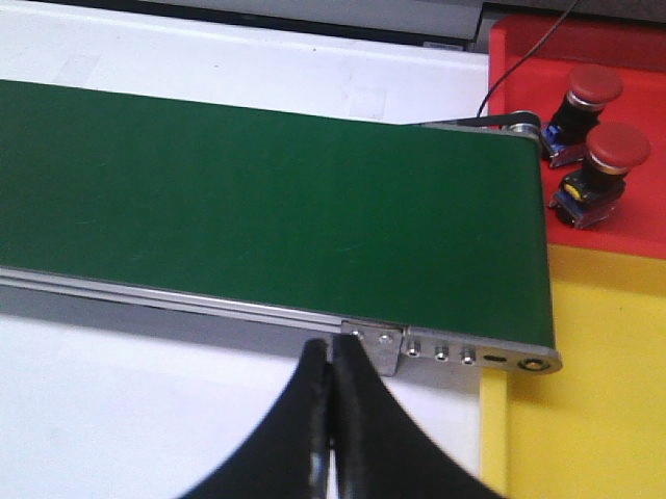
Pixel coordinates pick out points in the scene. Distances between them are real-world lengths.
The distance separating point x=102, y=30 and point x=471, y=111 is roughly 379 mm.
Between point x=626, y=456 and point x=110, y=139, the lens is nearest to point x=626, y=456.
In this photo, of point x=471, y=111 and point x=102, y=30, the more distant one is point x=102, y=30.
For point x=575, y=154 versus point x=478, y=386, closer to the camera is point x=478, y=386.
